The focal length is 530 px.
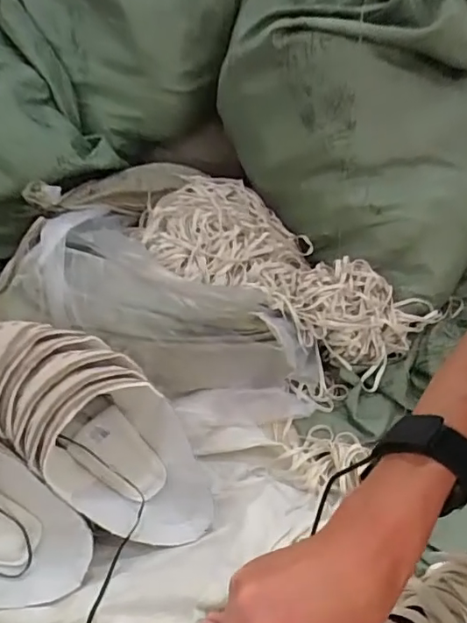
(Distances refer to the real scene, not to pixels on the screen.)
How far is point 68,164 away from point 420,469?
40.33 inches

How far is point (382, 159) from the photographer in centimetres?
102.2

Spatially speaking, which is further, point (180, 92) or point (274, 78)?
point (180, 92)

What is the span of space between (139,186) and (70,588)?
800 millimetres

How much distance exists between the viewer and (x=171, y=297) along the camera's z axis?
852mm

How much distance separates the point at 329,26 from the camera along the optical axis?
968mm

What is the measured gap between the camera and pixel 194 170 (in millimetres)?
1261

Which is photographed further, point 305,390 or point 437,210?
point 437,210

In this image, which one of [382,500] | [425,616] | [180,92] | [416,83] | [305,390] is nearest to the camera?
[382,500]

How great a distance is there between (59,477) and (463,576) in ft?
1.932

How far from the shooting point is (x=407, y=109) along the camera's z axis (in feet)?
3.404

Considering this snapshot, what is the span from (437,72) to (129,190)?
25.26 inches

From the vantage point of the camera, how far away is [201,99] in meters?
1.234

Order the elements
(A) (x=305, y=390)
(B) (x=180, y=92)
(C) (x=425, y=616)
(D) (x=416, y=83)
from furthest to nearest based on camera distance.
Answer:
(B) (x=180, y=92) → (D) (x=416, y=83) → (A) (x=305, y=390) → (C) (x=425, y=616)

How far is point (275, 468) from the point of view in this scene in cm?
82.1

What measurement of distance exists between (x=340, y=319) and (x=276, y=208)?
1.066ft

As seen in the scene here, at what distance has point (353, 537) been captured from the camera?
0.822 ft

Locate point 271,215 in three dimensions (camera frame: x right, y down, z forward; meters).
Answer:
(0.083, -0.188, 1.136)

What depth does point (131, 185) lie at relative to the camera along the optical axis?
1.181 metres

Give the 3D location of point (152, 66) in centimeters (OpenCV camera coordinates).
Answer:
(-15.7, -48.6, 121.4)

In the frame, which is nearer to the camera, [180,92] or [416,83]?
[416,83]

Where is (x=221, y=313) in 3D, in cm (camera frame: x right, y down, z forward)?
(-1.6, 0.8, 86.6)

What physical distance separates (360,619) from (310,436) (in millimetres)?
650
